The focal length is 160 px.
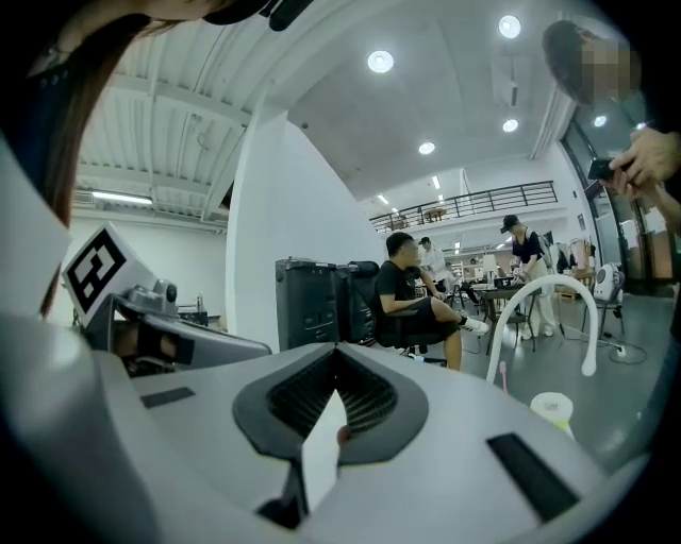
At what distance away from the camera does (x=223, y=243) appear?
368.8cm

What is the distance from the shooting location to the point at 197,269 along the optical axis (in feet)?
10.02

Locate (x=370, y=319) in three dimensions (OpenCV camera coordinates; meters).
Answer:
(0.415, 0.672, 2.001)

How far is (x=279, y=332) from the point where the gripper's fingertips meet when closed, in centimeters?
131.2

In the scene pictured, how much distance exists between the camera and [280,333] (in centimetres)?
121.6

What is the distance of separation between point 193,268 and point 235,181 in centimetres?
345.2

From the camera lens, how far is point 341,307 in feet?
6.24

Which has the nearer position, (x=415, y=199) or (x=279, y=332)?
(x=279, y=332)

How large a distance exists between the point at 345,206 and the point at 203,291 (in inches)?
148.77

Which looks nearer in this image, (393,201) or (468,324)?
(468,324)

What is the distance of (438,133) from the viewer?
3.78 m

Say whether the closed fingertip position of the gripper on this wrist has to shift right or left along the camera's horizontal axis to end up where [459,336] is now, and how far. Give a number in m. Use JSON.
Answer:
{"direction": "right", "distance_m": 0.857}

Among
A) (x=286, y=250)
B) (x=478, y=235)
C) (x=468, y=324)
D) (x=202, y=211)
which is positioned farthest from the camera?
(x=478, y=235)

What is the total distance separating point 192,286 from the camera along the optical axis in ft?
9.49

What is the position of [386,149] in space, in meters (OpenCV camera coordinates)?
(1.723, -4.249, 4.872)

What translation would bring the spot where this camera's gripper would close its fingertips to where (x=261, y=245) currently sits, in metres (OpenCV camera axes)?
(-0.428, -0.174, 0.741)

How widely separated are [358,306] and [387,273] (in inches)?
33.91

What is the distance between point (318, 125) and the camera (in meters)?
4.16

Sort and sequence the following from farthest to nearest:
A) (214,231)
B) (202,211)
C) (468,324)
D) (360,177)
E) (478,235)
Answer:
(360,177)
(478,235)
(214,231)
(202,211)
(468,324)

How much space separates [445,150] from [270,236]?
6.66m

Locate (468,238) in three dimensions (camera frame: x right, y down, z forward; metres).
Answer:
(4.541, -1.014, 4.673)

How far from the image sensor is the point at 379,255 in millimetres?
4166

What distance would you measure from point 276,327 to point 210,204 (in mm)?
2958

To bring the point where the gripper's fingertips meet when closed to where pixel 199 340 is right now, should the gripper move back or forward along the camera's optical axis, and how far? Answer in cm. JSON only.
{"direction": "back", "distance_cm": 2.4}

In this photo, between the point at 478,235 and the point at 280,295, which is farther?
the point at 478,235

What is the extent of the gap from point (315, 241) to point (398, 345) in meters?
1.68

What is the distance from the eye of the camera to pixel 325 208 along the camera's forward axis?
2.59m
